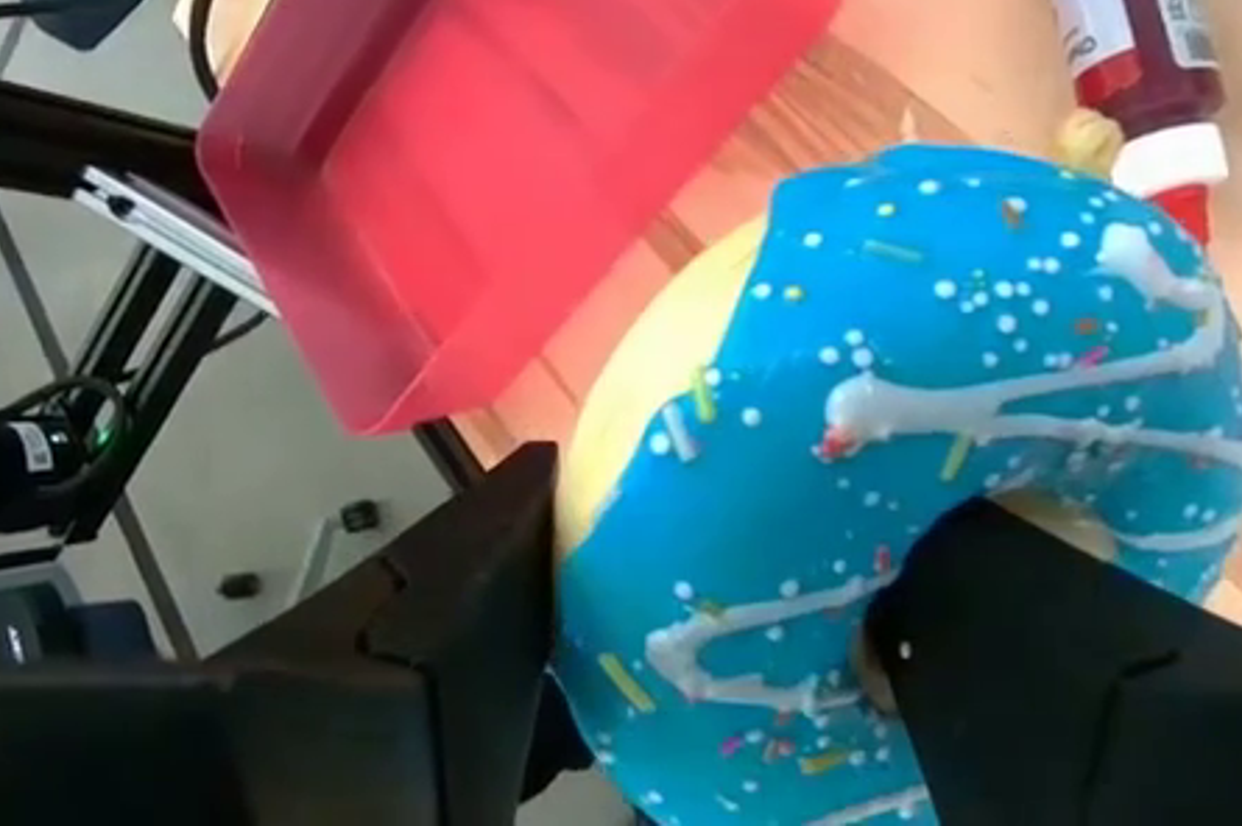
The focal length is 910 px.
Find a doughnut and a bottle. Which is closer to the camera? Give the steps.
Doughnut: pixel (941, 339), depth ≈ 7.4 cm
Bottle: pixel (1134, 26), depth ≈ 24.1 cm
Compare the depths: 7.4 < 24.1
Closer to the camera: doughnut
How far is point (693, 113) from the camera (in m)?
0.316
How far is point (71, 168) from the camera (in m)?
0.394
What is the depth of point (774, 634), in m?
0.083
